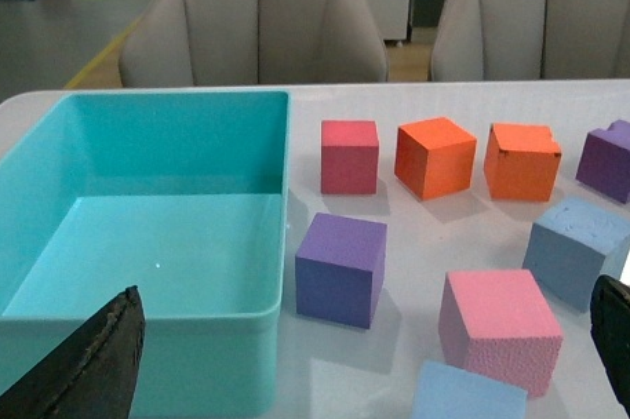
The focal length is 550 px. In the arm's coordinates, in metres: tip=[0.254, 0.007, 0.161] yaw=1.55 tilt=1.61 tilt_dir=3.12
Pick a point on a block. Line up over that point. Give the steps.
Block: at (339, 255)
Going straight down, the gripper lands: below the picture
Error right in the picture ≈ 0.027 m
Error up in the picture ≈ 0.246 m
Picture right, in the arm's axes = (cos(yaw), sin(yaw)) = (cos(1.55), sin(1.55)) = (0.021, 1.000)
Picture up, in the arm's axes = (-sin(yaw), cos(yaw)) = (-1.000, 0.021)
Move = error right × picture right + error up × picture up = 0.027 × (0.021, 1.000) + 0.246 × (-1.000, 0.021) = (-0.245, 0.032) m
Target = tip + move = (0.254, 0.007) + (-0.245, 0.032) = (0.009, 0.039) m
Distance to move = √((-0.245)² + 0.032²) = 0.247 m
Lined up to begin with (within 0.02 m)? 0.247 ≥ 0.02, so no
